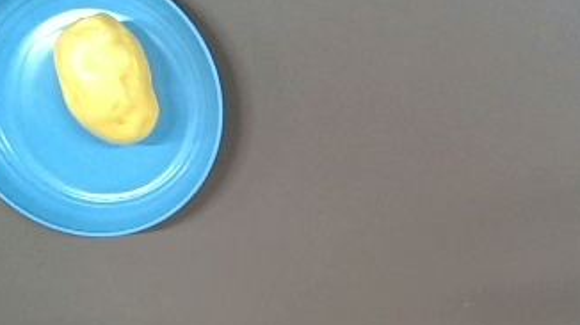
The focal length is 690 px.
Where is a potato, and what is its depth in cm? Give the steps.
Position in the image: (100, 55)
Opposite edges: (85, 17), (127, 142)
Size in pixels = √((127 - 85)² + (142 - 17)²) = 132 px
Real size ≈ 8.8 cm
Distance = focal length × real size / size in pixels = 690 × 8.8 / 132 = 46.0 cm
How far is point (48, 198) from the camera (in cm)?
53.6
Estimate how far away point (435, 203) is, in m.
0.553
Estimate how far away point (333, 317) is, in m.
0.582
